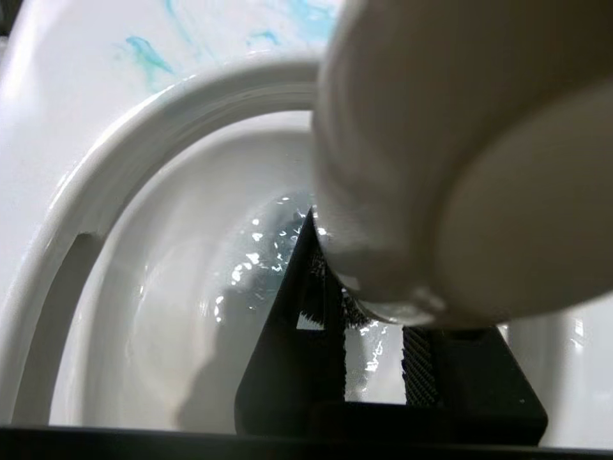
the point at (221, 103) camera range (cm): 24.9
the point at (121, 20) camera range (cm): 21.7
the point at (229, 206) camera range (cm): 32.8
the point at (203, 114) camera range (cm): 25.1
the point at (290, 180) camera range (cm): 34.4
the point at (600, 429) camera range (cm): 21.5
